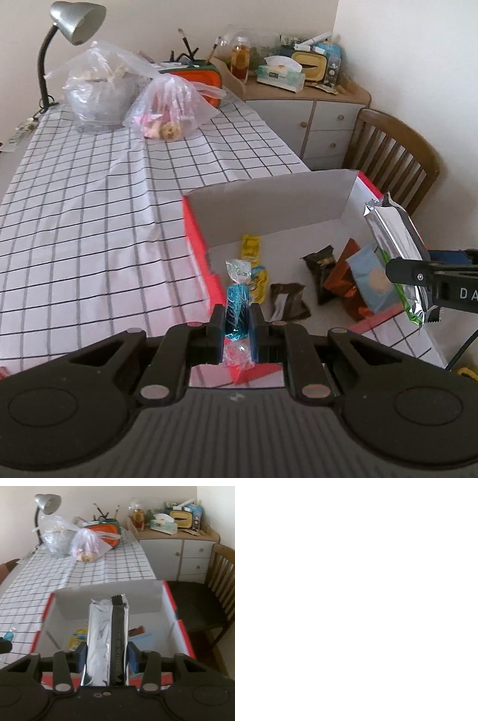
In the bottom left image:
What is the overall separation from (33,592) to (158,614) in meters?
0.474

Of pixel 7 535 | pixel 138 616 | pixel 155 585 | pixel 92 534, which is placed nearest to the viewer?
pixel 155 585

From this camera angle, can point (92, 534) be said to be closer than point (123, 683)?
No

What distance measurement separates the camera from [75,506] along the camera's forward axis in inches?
34.51

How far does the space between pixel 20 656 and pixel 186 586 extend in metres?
1.020

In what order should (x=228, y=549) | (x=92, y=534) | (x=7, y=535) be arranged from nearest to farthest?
(x=92, y=534) < (x=228, y=549) < (x=7, y=535)

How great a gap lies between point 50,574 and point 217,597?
1.033 meters

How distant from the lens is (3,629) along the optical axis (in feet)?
1.312

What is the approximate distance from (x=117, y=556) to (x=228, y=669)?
3.498 ft

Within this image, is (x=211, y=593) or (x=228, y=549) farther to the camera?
(x=211, y=593)

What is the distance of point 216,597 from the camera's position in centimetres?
86.5

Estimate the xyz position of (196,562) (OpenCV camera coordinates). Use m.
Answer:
(0.545, -0.287, 0.889)

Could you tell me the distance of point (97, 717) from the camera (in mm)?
39

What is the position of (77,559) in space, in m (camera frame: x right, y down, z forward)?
(-0.186, -0.208, 0.668)

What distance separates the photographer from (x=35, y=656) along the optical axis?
0.078 metres

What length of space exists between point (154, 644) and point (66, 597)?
0.793 feet

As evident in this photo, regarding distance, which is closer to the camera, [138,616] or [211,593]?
[138,616]

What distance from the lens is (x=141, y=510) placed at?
0.780m

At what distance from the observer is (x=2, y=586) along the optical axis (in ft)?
2.033

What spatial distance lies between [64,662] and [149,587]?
29.8 cm

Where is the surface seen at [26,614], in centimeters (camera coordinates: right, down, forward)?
(-31.7, 3.5, 44.4)

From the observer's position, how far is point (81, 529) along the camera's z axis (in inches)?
23.11

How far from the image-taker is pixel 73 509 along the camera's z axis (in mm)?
888
